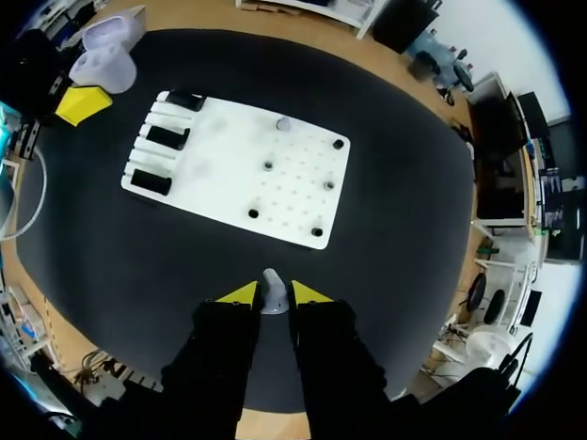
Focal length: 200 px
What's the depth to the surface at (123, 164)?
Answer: Estimated at 8.0 inches.
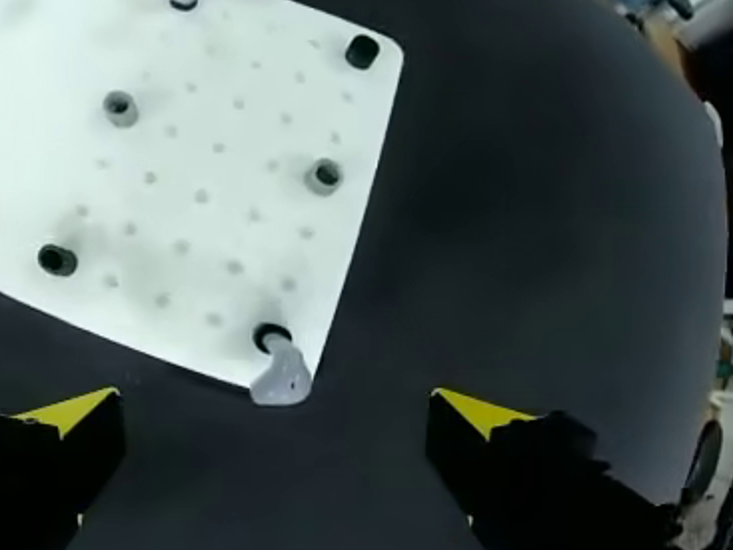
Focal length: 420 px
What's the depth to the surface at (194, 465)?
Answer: Estimated at 5.5 inches.
